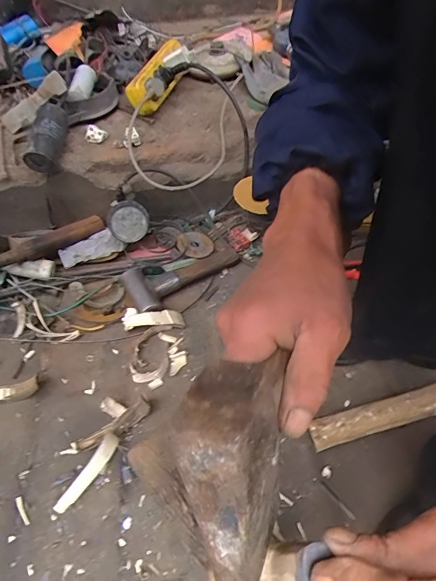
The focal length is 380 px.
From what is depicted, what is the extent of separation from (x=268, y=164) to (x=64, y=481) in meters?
0.449

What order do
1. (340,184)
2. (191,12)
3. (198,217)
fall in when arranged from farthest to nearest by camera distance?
(191,12) > (198,217) > (340,184)

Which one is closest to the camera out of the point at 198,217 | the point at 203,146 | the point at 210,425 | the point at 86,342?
the point at 210,425

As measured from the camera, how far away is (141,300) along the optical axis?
0.609m

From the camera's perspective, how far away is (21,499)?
1.525ft

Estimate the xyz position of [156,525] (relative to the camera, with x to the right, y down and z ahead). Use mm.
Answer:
(-73, 277, 442)

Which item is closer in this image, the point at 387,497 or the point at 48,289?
the point at 387,497

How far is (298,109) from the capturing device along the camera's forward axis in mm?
321

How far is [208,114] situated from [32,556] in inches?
28.19

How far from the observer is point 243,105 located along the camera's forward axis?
70.3cm

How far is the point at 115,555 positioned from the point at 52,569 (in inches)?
2.77

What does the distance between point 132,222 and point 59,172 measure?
15.3cm

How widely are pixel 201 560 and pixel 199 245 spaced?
47.8 centimetres

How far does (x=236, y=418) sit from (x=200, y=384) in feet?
0.086

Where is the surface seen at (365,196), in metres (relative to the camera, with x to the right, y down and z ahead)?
(0.115, -0.073, 0.293)

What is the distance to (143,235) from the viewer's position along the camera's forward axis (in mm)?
665

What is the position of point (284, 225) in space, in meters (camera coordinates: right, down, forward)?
(0.049, -0.048, 0.275)

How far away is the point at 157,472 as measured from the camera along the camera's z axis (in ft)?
1.345

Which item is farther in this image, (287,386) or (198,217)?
(198,217)

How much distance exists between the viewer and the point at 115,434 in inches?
19.77

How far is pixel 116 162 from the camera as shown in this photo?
2.191ft

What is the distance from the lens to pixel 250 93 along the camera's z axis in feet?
2.348

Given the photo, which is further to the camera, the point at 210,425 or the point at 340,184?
the point at 340,184
